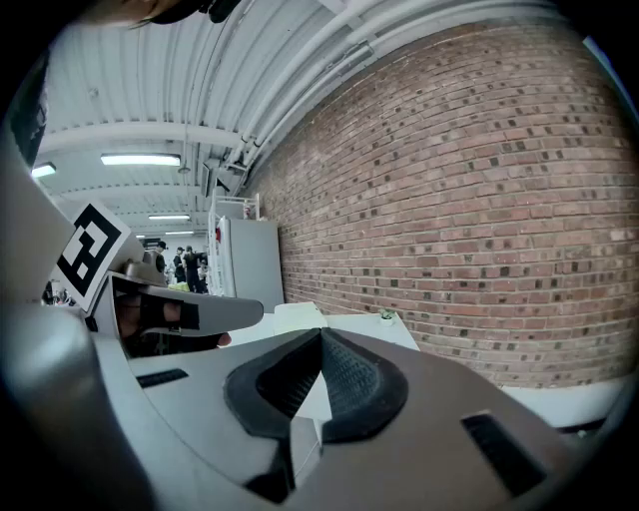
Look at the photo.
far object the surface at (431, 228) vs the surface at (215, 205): the surface at (215, 205)
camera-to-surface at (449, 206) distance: 22 inches
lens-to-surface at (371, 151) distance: 31 inches
